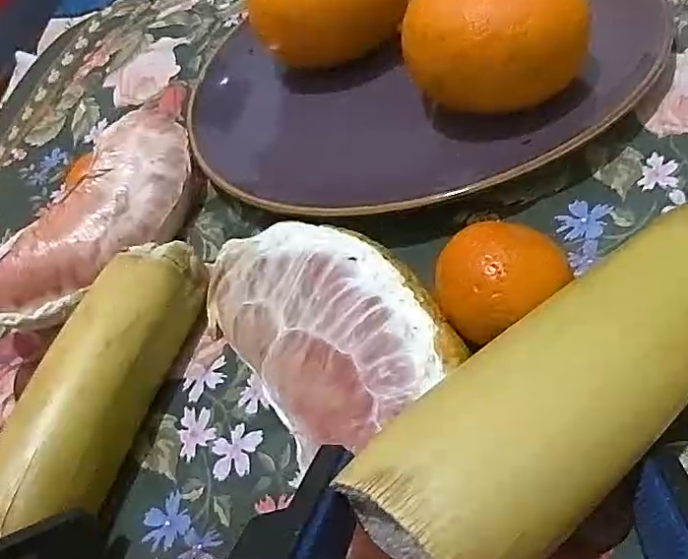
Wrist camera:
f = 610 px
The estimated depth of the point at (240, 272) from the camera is 18.2 cm.
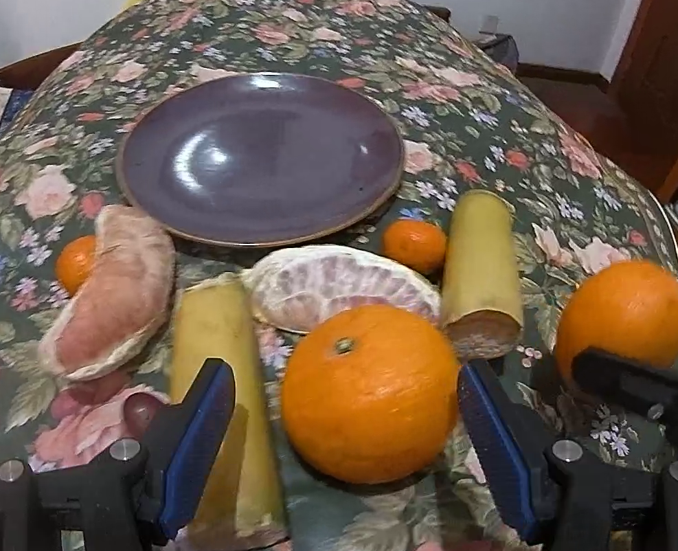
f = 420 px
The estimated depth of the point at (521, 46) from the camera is 167.2 cm.
